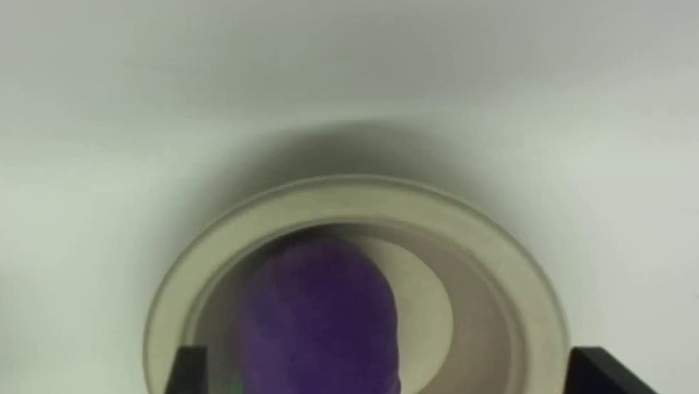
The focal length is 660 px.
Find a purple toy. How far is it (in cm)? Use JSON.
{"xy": [319, 314], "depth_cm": 21.9}
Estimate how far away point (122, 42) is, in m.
0.233
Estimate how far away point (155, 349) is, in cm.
24.1
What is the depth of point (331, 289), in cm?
22.3
